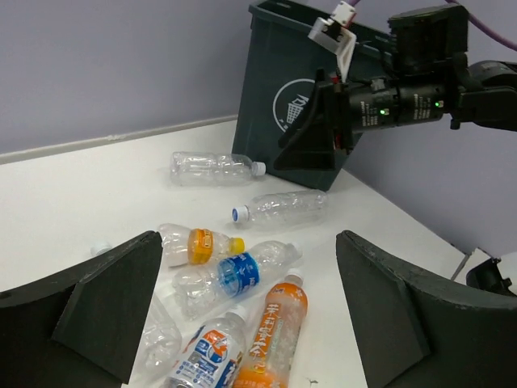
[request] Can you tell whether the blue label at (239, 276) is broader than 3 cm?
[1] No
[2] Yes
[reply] [2] Yes
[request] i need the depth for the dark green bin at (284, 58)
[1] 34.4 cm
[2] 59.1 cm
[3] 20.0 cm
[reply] [2] 59.1 cm
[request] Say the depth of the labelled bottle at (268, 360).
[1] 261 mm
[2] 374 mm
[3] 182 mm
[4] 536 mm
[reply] [2] 374 mm
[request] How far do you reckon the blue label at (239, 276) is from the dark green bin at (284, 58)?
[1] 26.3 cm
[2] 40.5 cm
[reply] [2] 40.5 cm
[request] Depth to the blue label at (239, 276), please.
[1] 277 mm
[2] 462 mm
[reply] [2] 462 mm
